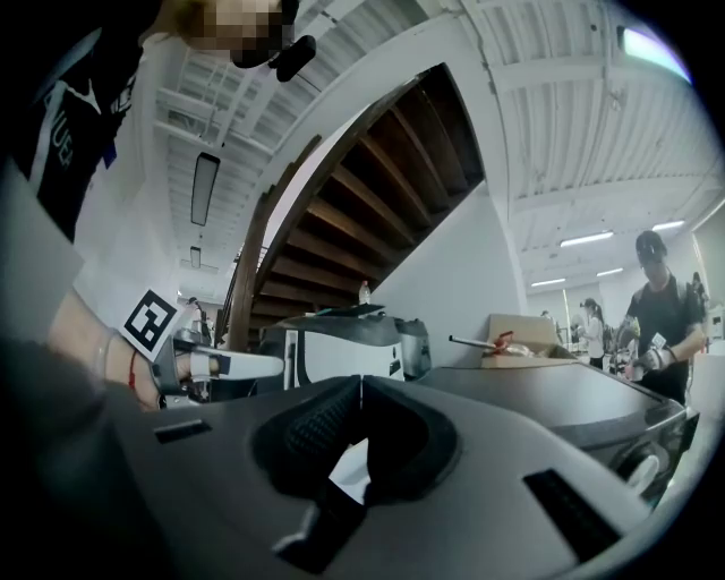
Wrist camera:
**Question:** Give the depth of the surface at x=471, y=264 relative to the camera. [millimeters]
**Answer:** 1523 mm

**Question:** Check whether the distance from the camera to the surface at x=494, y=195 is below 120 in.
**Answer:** yes

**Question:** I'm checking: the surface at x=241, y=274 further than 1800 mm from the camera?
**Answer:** no

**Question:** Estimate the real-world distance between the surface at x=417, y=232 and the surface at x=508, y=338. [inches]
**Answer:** 55.9 in

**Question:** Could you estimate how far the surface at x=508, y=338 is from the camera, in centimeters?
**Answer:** 79.4 cm

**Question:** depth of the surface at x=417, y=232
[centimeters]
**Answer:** 184.1 cm

